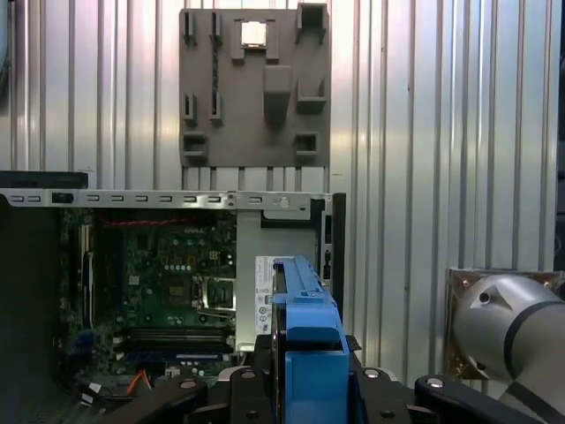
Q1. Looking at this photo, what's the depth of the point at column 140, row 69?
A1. 48.6cm

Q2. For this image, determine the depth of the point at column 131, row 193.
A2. 31.6cm

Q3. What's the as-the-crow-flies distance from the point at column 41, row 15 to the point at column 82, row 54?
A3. 7.7cm

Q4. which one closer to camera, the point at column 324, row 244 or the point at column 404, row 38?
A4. The point at column 324, row 244

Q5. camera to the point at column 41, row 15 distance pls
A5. 48.2cm

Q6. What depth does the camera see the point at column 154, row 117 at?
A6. 48.7cm

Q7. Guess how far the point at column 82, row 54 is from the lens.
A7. 48.4cm

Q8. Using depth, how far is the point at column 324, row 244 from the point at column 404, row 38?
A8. 35.4cm

